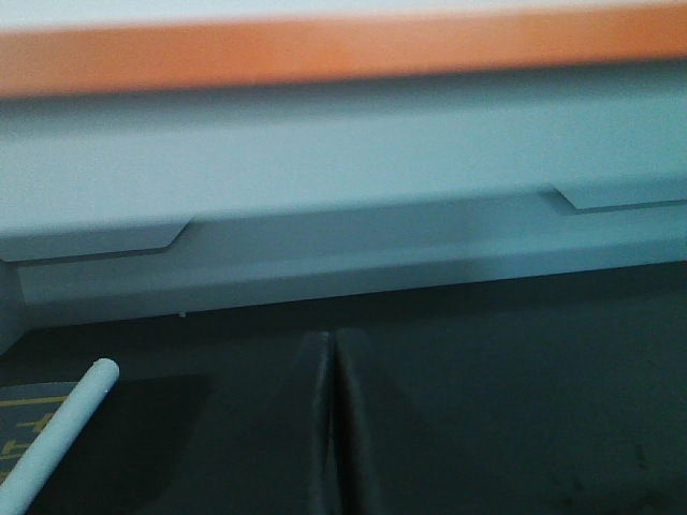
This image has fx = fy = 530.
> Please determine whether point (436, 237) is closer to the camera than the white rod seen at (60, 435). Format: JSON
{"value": false}
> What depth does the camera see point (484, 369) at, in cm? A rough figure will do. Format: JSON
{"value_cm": 67}
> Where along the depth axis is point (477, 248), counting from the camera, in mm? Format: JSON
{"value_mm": 969}
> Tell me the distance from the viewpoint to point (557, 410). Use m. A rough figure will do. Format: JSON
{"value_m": 0.57}
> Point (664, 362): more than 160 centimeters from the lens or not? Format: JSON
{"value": false}
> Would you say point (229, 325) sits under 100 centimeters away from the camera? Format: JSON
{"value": true}
